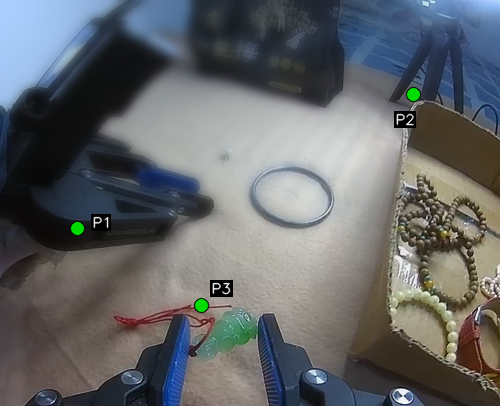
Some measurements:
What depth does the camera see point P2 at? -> Roughly 41.2 centimetres.
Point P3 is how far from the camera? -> Roughly 17.6 centimetres.
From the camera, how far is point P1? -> Roughly 10.6 centimetres.
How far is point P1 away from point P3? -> Roughly 10.0 centimetres.
